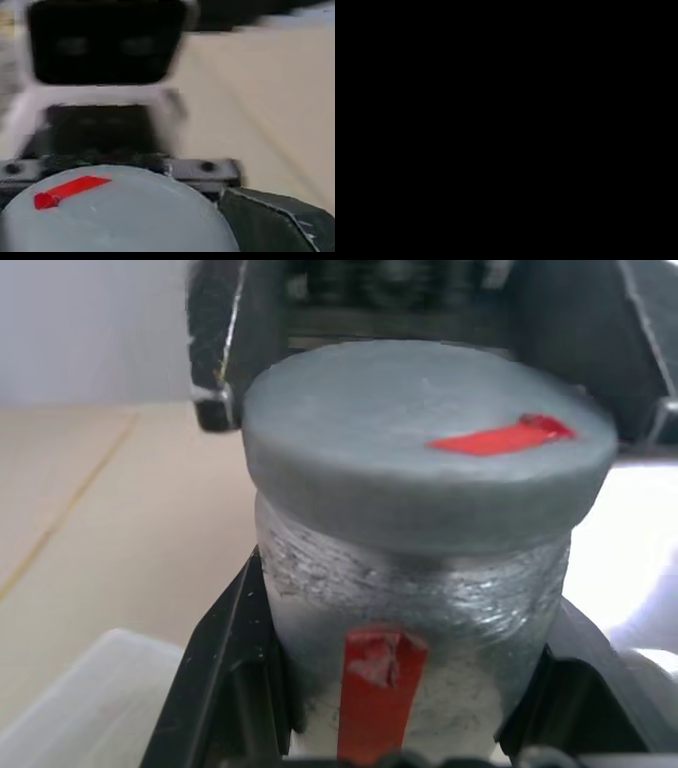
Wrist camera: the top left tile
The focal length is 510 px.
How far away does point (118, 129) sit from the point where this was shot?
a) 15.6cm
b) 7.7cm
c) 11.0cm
a
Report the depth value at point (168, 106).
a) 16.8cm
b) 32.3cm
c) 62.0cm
a
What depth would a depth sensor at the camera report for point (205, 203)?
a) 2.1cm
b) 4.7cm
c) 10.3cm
c
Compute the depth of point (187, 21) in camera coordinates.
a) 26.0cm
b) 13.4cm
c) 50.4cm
b
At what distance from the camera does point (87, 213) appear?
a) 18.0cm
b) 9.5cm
b
